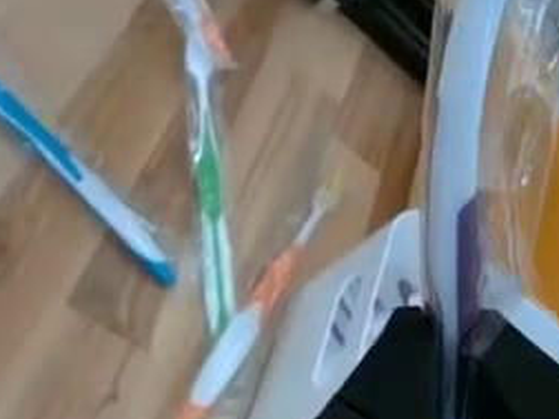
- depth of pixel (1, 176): 12 in
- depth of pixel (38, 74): 13 in
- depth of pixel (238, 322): 13 in
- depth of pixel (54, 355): 12 in
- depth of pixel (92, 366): 12 in
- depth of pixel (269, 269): 14 in
